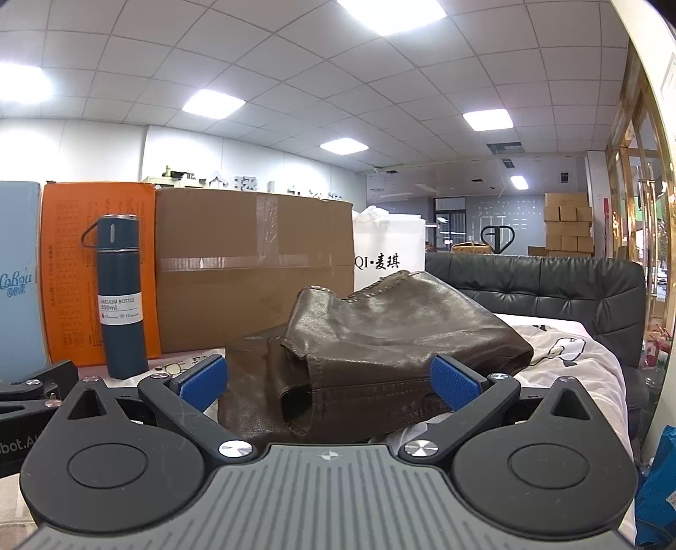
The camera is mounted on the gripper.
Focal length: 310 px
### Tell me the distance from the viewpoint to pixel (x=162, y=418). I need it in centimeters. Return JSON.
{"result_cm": 6.8}

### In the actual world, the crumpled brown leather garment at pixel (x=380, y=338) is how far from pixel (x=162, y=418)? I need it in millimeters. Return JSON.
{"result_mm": 181}

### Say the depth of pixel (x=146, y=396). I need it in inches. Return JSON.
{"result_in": 2.9}

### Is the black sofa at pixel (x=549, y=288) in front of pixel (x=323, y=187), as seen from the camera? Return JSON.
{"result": true}

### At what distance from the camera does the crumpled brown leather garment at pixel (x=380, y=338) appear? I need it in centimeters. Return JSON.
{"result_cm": 23.0}

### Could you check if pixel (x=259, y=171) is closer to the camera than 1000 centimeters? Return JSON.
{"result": true}

